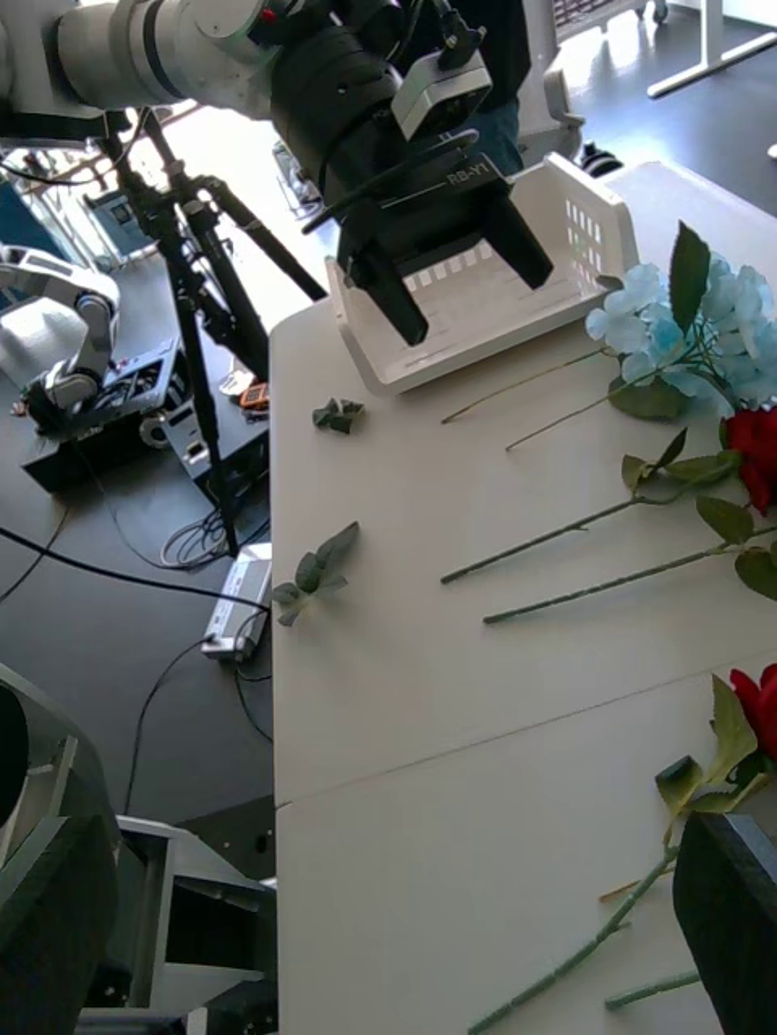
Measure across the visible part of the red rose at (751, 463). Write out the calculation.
Physical size: about 7.5 cm
Opposite edges: (751, 411), (751, 502)
Size in the image = 502 - 411 = 91 px
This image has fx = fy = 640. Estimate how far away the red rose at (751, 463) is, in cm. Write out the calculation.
Distance from the camera = focal length * physical size / size in the image = 640 * 7.5 / 91 = 52.7 cm
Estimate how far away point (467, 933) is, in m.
0.41
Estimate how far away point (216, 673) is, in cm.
162.1
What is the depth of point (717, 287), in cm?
53.4
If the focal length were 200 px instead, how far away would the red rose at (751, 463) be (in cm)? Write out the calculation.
Distance from the camera = focal length * physical size / size in the image = 200 * 7.5 / 91 = 16.5 cm
